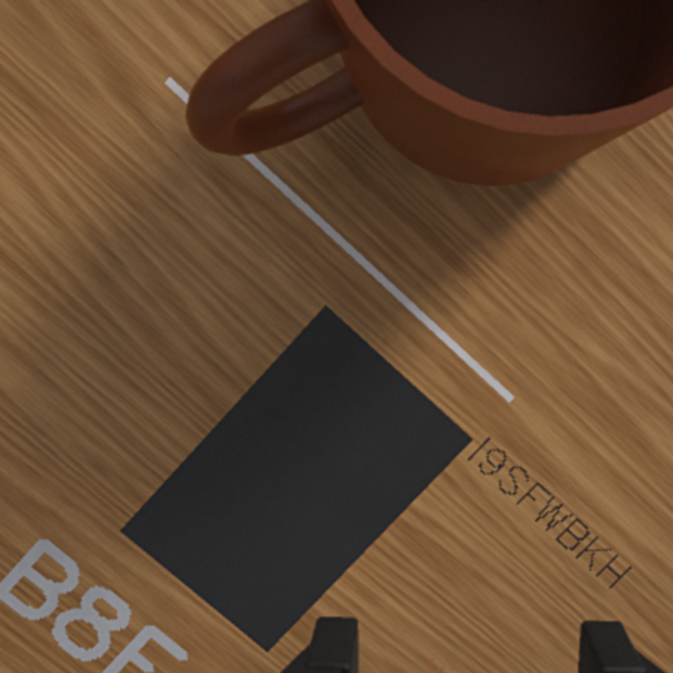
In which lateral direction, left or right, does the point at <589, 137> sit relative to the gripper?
right
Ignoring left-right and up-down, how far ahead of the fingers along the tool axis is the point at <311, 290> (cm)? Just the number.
8.3
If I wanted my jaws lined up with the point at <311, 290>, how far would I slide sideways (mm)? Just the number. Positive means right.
-41
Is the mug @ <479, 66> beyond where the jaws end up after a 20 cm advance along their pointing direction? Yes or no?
No.
